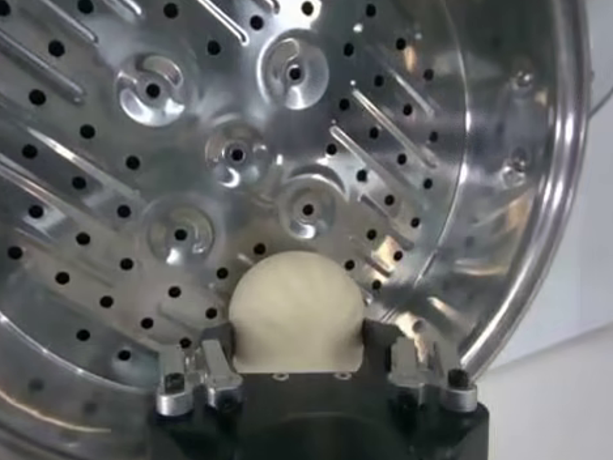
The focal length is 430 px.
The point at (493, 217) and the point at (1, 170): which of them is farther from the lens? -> The more distant is the point at (493, 217).
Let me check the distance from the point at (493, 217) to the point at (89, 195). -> About 21.6 centimetres, straight-line.
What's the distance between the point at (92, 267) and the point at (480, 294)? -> That's roughly 20.8 centimetres.
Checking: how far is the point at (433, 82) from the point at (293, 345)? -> 16.8 centimetres
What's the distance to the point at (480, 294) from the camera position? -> Its depth is about 24.1 centimetres.
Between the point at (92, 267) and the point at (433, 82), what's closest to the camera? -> the point at (92, 267)
